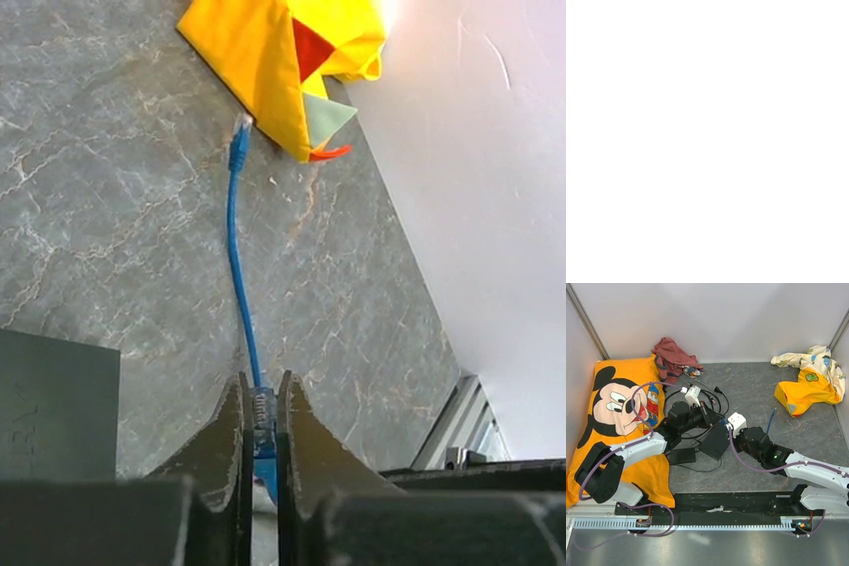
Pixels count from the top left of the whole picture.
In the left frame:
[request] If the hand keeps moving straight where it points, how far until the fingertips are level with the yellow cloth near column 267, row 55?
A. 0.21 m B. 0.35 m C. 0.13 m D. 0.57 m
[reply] B
